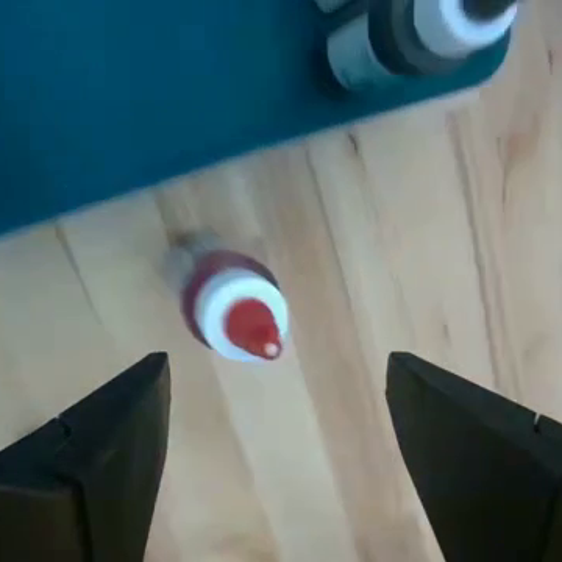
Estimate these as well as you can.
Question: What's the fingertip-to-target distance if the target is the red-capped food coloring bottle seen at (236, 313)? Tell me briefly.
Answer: The fingertips are 4.5 centimeters from the red-capped food coloring bottle seen at (236, 313).

